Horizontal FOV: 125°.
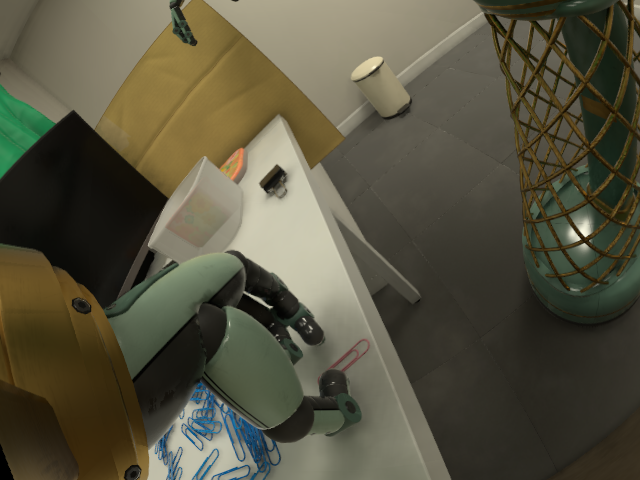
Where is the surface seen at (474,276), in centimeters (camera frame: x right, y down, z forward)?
(50.8, 12.0, 87.2)

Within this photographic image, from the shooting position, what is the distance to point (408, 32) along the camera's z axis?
1.700 metres

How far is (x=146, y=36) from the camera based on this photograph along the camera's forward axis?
136.2 centimetres

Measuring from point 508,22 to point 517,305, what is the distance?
2.177m

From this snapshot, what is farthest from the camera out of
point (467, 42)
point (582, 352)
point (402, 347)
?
point (467, 42)

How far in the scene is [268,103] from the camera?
565 millimetres

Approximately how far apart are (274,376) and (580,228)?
2.546 ft

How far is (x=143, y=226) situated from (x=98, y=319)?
1.888 feet

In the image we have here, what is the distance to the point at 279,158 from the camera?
398mm

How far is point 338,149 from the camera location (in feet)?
6.729

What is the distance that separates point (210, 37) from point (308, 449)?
0.640m

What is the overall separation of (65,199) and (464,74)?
79.78 inches

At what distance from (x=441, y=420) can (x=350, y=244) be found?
57.7 centimetres

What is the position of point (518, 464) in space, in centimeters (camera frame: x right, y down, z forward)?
(49.7, 56.2, 46.2)

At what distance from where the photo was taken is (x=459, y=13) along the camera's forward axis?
64.18 inches

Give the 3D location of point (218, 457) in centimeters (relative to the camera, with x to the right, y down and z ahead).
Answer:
(-7.2, 15.4, 16.0)

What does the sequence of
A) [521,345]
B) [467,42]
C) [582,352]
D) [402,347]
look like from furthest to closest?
[467,42], [402,347], [521,345], [582,352]

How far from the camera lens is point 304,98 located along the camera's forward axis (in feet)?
1.884

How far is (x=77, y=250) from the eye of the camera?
384 mm

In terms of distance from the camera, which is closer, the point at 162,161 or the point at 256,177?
the point at 256,177

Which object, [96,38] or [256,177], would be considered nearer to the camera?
[256,177]

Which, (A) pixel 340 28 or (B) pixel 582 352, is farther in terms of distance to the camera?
(A) pixel 340 28

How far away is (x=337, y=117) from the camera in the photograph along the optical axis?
2012 millimetres
